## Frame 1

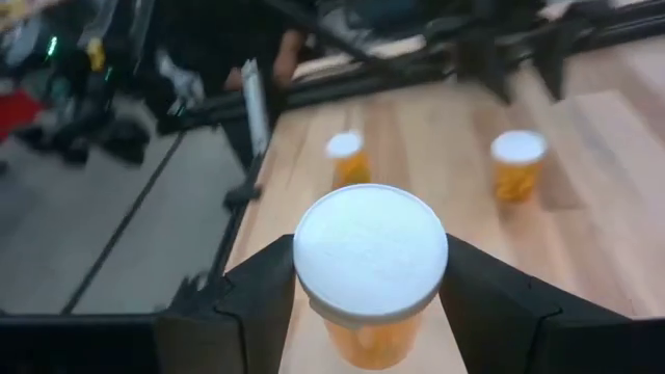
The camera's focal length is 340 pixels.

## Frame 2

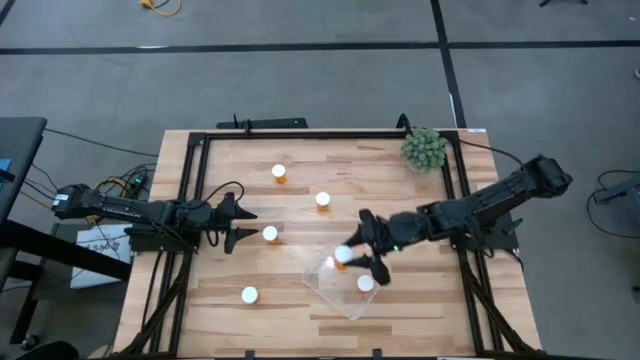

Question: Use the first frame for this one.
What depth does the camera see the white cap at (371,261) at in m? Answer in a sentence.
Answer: The image puts the white cap at (371,261) at a depth of 0.091m.

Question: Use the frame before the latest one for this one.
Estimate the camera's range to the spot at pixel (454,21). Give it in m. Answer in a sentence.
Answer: In camera coordinates, the spot at pixel (454,21) has a depth of 0.345m.

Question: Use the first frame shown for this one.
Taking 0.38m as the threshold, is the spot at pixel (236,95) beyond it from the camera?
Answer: Yes.

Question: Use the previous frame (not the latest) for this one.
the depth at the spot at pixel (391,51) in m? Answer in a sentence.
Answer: The spot at pixel (391,51) appears at a camera distance of 0.664m.

